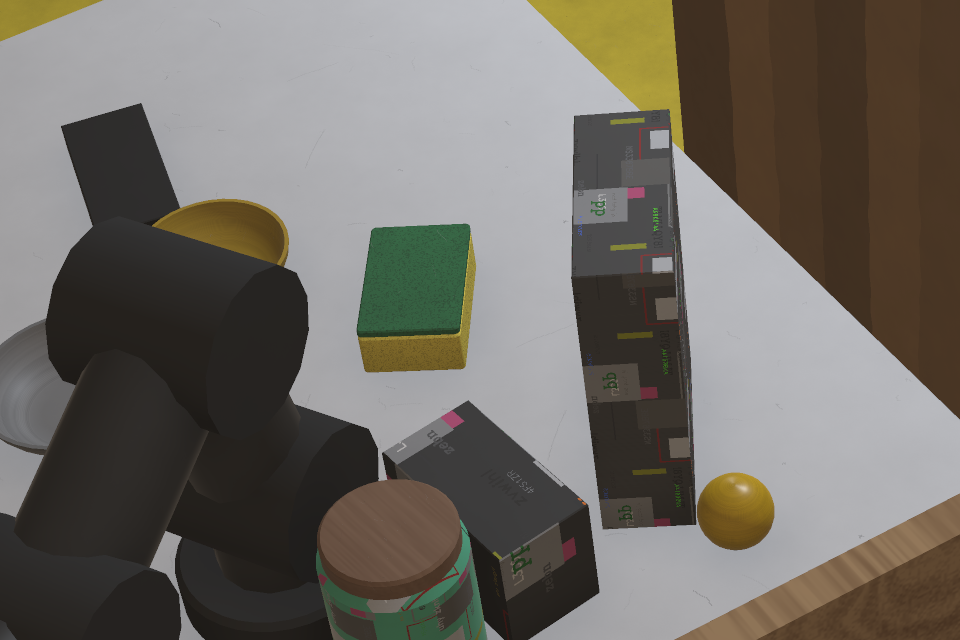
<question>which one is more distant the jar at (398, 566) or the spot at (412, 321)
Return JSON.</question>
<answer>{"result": "spot at (412, 321)"}</answer>
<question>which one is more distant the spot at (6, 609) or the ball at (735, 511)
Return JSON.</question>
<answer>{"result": "ball at (735, 511)"}</answer>
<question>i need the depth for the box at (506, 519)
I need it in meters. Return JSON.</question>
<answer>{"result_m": 1.52}</answer>
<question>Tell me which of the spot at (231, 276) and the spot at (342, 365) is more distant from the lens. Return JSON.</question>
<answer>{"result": "spot at (342, 365)"}</answer>
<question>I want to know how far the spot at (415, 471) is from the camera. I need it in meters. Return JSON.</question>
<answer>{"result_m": 1.55}</answer>
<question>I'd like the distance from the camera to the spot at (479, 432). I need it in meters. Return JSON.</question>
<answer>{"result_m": 1.57}</answer>
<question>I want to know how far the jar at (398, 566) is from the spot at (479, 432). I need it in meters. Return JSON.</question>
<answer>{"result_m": 0.16}</answer>
